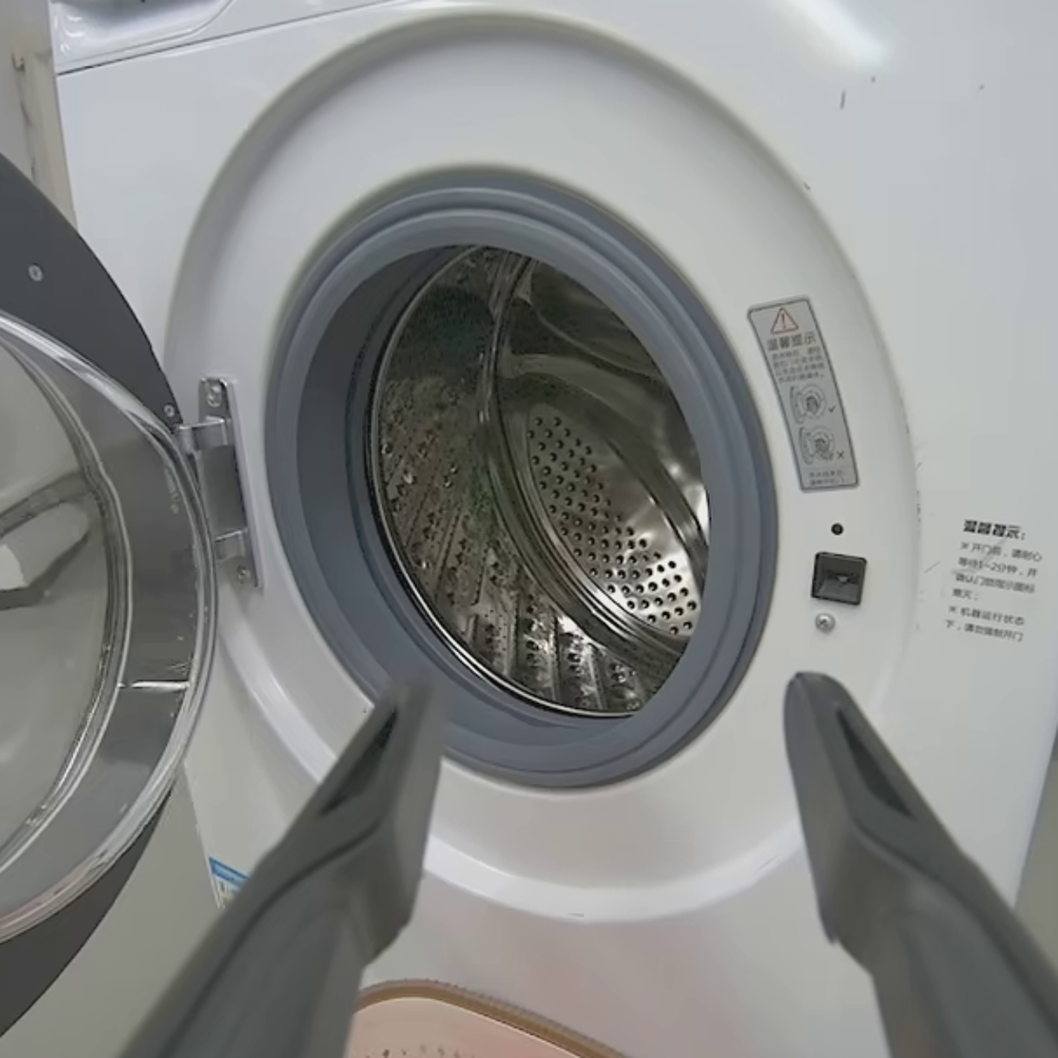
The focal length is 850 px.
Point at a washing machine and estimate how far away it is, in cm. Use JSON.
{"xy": [624, 239], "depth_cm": 38.7}
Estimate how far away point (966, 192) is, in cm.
30.0
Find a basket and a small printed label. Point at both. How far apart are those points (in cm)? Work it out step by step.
Basket: at (438, 1036), depth: about 59.7 cm
Small printed label: at (786, 330), depth: about 36.4 cm
Offset in the image plane: about 45.3 cm
Depth offset = 59.7 - 36.4 = 23.3 cm
Distance = sqrt(offset in the image plane^2 + depth offset^2) = sqrt(45.3^2 + 23.3^2) = 50.9 cm
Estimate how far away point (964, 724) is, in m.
0.364
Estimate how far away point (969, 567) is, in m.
0.341
